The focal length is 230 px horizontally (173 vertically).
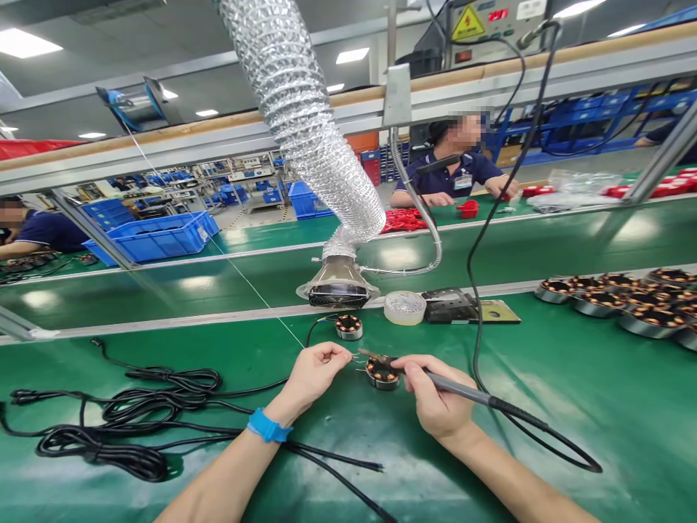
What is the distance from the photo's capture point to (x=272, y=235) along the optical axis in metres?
1.115

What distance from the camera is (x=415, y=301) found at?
0.543 meters

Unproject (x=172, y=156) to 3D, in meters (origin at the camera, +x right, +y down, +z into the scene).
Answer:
(-0.264, -0.210, 0.298)

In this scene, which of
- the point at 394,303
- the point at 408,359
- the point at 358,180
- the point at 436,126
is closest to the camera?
the point at 408,359

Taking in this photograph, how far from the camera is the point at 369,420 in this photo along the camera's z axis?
34.2 centimetres

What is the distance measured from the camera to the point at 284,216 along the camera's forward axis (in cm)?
348.6

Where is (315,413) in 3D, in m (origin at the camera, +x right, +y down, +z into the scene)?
(-0.053, 0.315, 0.354)

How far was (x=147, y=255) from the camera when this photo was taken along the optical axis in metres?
0.914

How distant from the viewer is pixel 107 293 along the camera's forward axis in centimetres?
96.2

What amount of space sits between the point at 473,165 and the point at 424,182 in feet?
0.873

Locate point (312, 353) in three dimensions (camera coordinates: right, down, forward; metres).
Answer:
(-0.057, 0.189, 0.348)

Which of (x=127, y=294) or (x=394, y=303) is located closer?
(x=394, y=303)

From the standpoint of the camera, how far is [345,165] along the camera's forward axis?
0.994ft

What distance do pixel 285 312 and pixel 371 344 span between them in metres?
0.243

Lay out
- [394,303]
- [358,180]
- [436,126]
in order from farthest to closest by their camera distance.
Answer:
[436,126], [394,303], [358,180]

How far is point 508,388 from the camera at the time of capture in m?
0.391

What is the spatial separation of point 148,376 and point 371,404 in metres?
0.425

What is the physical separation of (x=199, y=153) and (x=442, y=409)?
0.526 meters

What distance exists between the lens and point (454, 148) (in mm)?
1248

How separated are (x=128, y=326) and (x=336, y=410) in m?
0.645

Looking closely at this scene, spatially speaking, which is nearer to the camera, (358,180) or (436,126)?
(358,180)

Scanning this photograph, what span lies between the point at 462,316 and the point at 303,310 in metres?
0.359

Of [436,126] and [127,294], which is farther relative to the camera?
[436,126]
